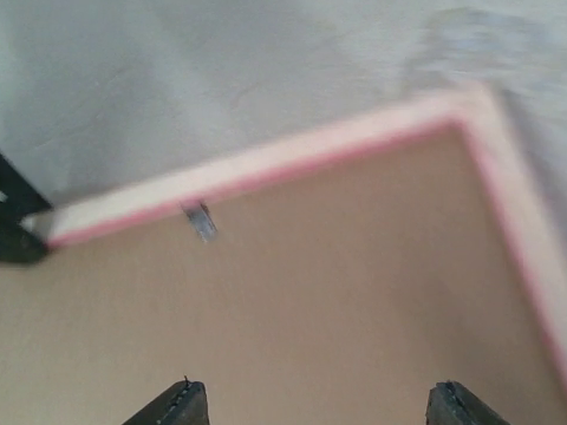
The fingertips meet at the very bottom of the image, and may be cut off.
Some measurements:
Euclidean distance, fingertips → the board near x=327, y=287? Tell me briefly. -> 101 mm.
